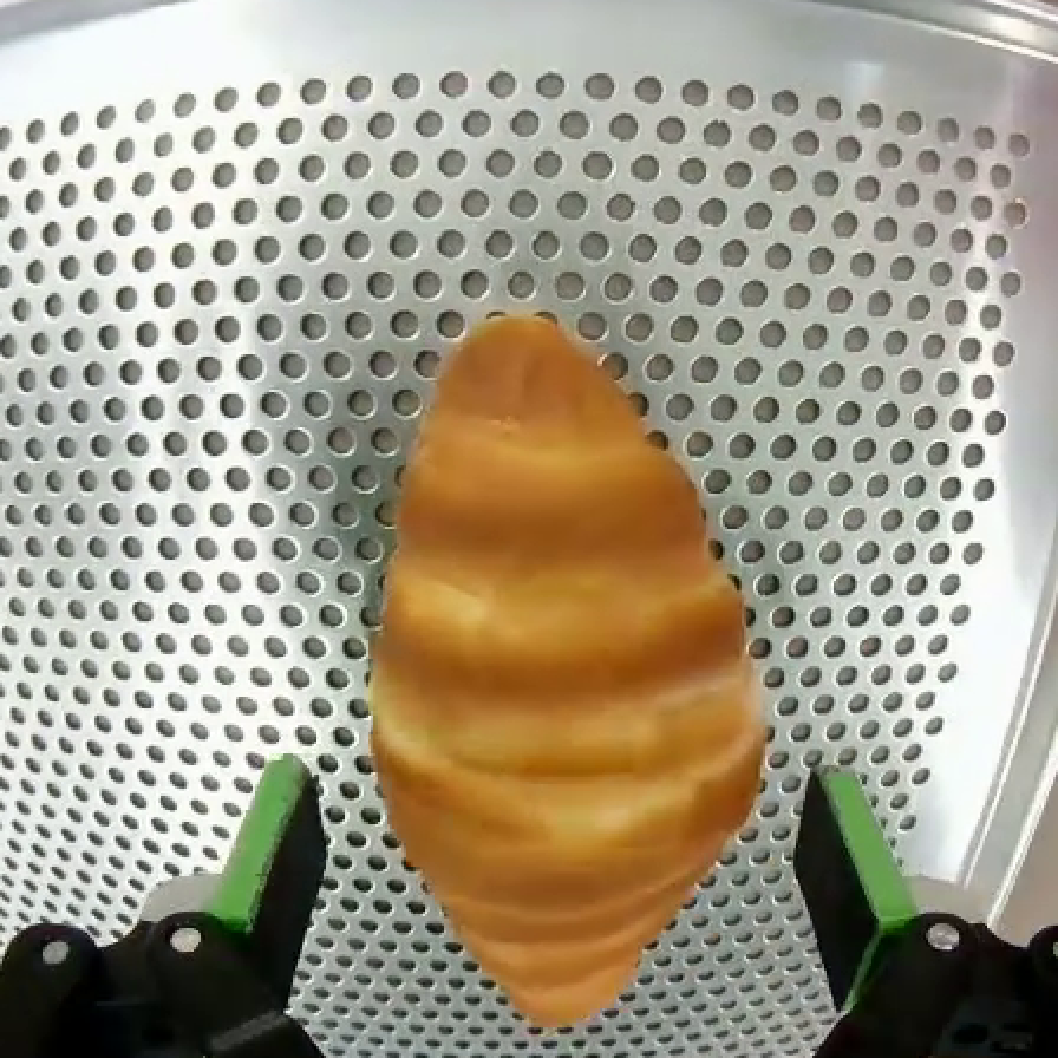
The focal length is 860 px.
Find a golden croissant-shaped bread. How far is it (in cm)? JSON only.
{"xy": [560, 667], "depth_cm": 12.3}
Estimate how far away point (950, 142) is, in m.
0.14
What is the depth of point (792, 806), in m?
0.19
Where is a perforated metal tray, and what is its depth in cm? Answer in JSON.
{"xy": [86, 315], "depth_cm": 14.0}
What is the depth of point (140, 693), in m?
0.17
